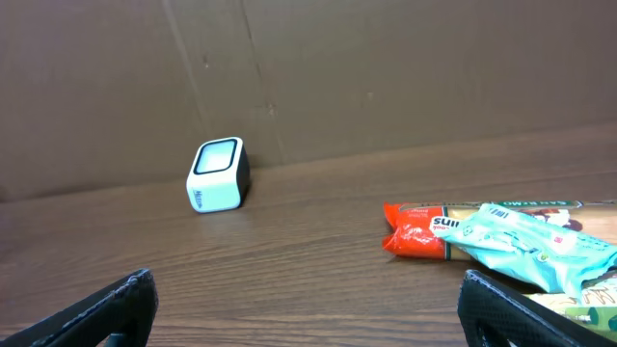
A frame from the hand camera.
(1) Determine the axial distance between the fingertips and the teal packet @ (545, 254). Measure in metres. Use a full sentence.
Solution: Along the tool axis, the teal packet @ (545, 254) sits beyond the tool tip by 0.124m.
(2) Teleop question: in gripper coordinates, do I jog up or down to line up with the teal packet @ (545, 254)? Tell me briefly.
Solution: It's down in the gripper's frame.
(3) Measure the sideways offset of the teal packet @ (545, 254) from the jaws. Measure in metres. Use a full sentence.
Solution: The left/right displacement of the teal packet @ (545, 254) relative to the tool tip is 0.188m right.
